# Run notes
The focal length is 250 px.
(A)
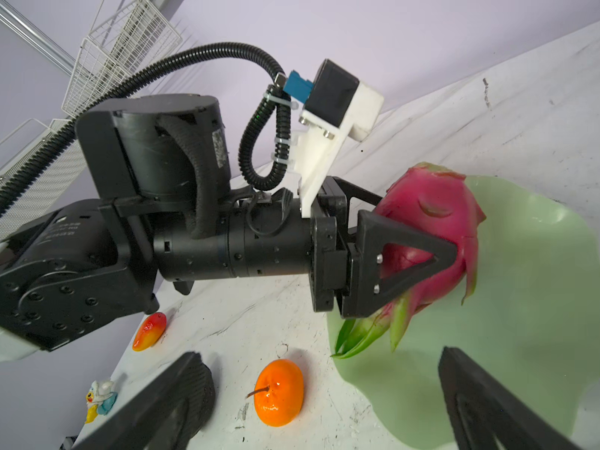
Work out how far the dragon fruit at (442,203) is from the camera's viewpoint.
17.5 cm
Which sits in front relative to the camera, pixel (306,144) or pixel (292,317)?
Pixel (306,144)
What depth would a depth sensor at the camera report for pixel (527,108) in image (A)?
30.8 cm
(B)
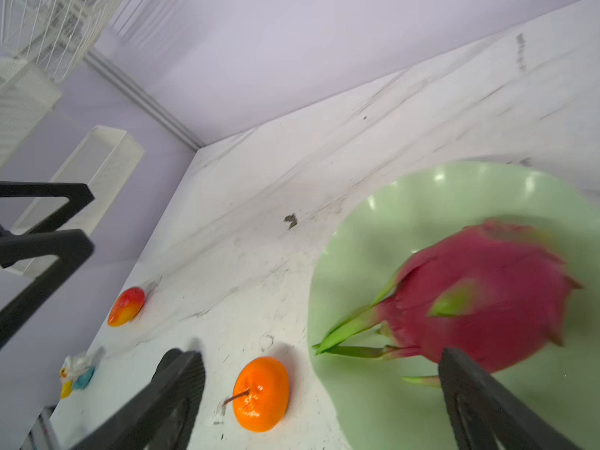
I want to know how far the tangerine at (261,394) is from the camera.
25.9 cm
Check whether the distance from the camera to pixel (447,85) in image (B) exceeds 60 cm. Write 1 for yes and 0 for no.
0
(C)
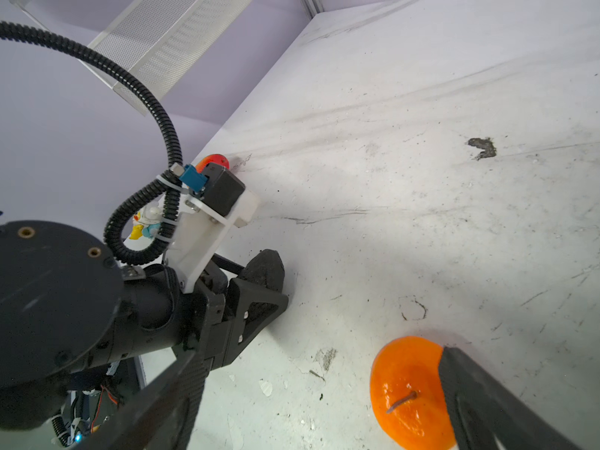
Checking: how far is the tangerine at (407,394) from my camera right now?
15.3 cm
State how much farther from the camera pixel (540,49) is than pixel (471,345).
7.7 cm
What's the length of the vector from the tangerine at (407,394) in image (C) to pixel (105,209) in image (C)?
66.0 cm
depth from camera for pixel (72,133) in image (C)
50.0 cm
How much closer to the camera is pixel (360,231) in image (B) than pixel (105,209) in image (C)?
31.7 cm
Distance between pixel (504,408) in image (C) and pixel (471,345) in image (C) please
14.7 cm
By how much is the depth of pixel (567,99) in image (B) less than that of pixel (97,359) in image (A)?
45.4 cm
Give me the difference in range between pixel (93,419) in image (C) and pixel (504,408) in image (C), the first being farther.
29.5 cm
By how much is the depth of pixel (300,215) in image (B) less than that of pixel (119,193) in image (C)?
17.6 cm
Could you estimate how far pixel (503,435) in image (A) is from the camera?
6.0 cm
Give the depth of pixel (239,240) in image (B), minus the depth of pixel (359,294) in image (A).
31.6 cm
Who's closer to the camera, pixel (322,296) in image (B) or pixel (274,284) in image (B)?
Pixel (322,296) in image (B)
